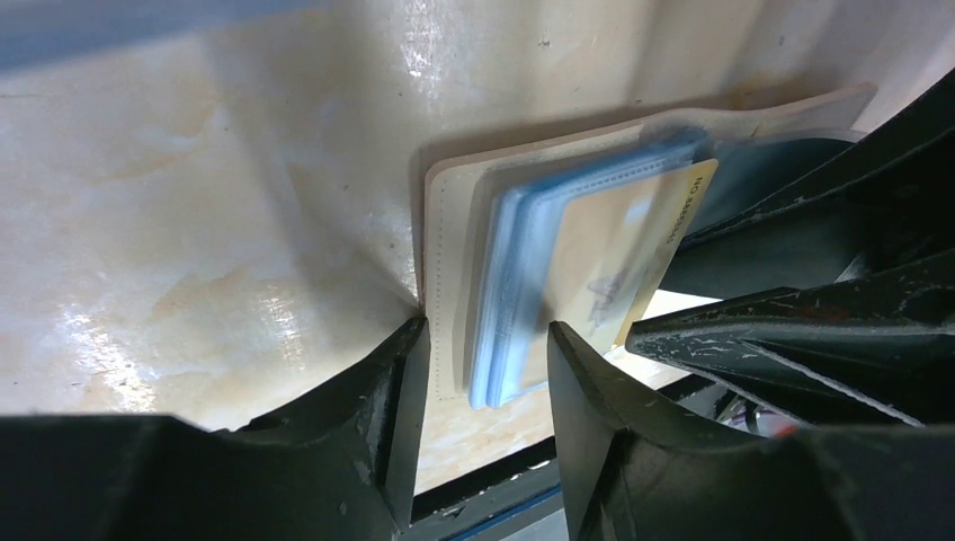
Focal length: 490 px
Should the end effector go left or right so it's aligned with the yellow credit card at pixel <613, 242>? Right.
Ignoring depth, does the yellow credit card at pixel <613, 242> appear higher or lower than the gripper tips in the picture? Higher.
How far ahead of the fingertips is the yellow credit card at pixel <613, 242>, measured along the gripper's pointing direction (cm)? 1.6 cm.
